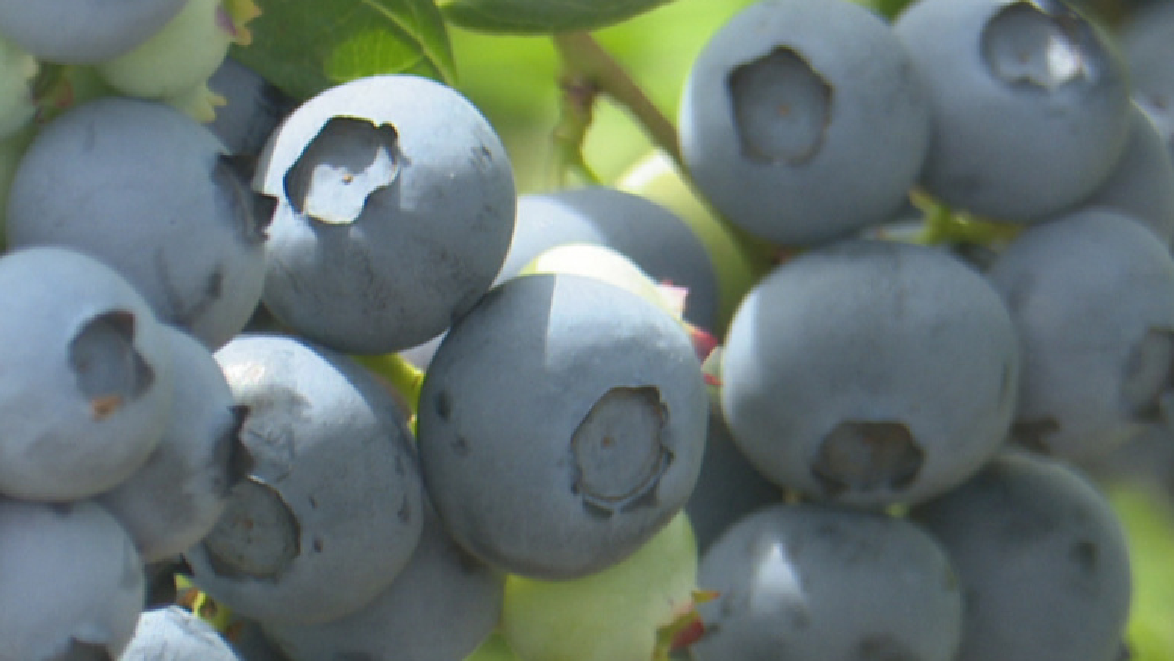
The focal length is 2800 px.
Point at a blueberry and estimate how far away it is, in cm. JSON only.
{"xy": [562, 425], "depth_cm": 15.3}
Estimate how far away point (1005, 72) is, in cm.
19.3
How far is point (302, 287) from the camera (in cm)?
15.7
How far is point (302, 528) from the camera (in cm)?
15.2
